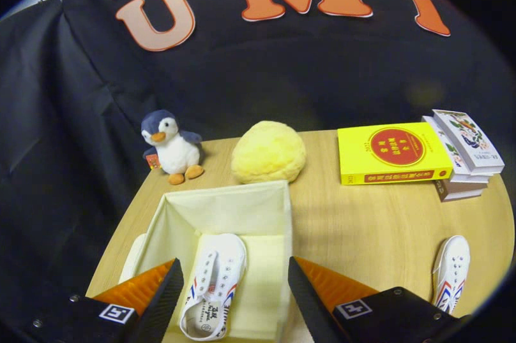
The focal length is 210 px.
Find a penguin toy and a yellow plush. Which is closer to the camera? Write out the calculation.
Penguin toy: pixel (173, 142), depth ≈ 51.1 cm
Yellow plush: pixel (269, 148), depth ≈ 40.3 cm
Comparison: 40.3 < 51.1
Closer to the camera: yellow plush
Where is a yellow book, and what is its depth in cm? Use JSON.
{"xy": [392, 153], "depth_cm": 35.8}
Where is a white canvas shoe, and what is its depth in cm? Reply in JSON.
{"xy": [221, 257], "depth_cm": 33.3}
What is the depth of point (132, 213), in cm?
55.0
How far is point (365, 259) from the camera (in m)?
0.28
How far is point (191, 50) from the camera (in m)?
0.55
